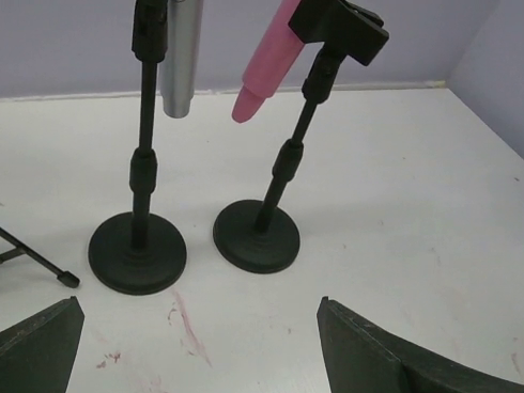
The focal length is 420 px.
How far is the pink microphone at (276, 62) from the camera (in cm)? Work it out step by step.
Real size: about 3.0 cm
Edge pixels: (256, 51), (289, 69)
Size in the image = sqrt((289 - 256)^2 + (69 - 51)^2) = 38 px
Depth = focal length * real size / size in the image = 420 * 3.0 / 38 = 33.2 cm
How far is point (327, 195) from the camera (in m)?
0.605
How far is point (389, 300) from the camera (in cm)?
51.0
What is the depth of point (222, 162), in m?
0.605
